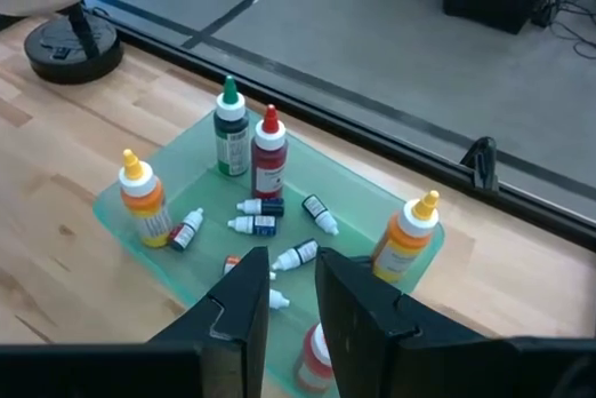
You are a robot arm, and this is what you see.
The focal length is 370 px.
Prompt: What distance is the red bottle seen at (270, 144) from the camera at, in centimeters?
Response: 33.5cm.

Prompt: Is the red bottle seen at (270, 144)'s width bigger than 1cm? (Y/N)
Response: Y.

Prompt: Between the yellow bottle seen at (415, 221) and the teal tray seen at (199, 188), what's the distance, in centimeters?
Response: 23.2cm.

Prompt: How far into the scene is the teal tray, counting from the camera, in centimeters?
Response: 41.7cm.

Prompt: Quick one: depth of the yellow bottle seen at (415, 221), in centimeters?
Response: 28.8cm.

